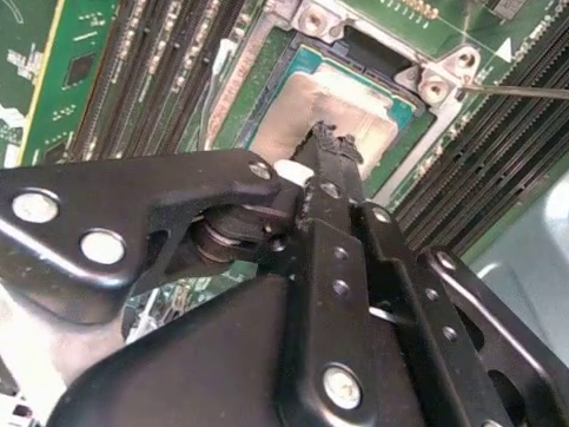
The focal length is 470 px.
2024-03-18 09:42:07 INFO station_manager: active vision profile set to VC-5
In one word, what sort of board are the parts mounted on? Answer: Motherboard
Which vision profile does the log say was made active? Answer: The active vision profile is VC-5.
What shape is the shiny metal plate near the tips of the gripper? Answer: It is roughly square.
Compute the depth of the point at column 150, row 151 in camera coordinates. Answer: 0.174 metres
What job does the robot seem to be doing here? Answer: Handling a computer processor
